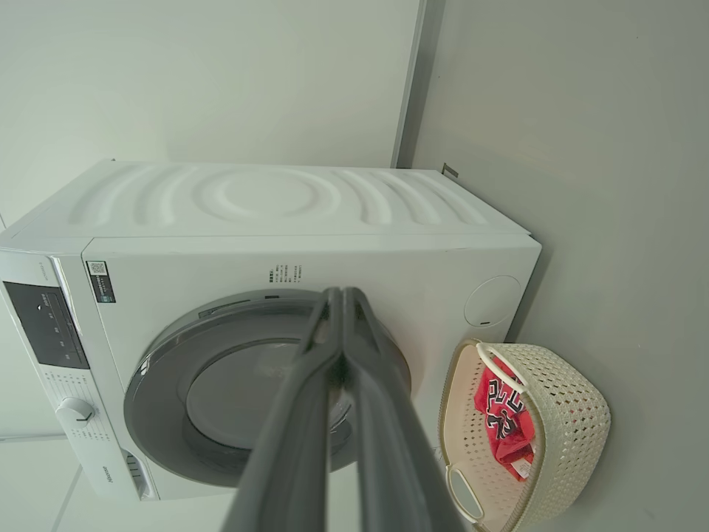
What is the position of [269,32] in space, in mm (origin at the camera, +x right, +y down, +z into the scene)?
(-209, -573, 911)

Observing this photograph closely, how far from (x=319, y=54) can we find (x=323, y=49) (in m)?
0.014

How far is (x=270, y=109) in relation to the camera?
99.3 centimetres

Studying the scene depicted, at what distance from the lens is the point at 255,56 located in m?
0.926

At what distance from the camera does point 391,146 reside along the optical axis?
1109 millimetres

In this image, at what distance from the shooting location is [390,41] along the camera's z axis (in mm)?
983

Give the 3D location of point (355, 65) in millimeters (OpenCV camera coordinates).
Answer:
(0, -524, 989)

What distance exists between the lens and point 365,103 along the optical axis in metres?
1.040

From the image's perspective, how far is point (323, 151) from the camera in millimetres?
1076

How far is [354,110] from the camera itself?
1.042m

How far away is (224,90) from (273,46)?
0.539 feet

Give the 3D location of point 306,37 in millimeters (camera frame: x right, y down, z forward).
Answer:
(-121, -569, 934)

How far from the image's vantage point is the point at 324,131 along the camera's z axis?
41.32 inches

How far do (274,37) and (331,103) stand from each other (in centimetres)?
20.8

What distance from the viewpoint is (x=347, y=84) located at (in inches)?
39.65
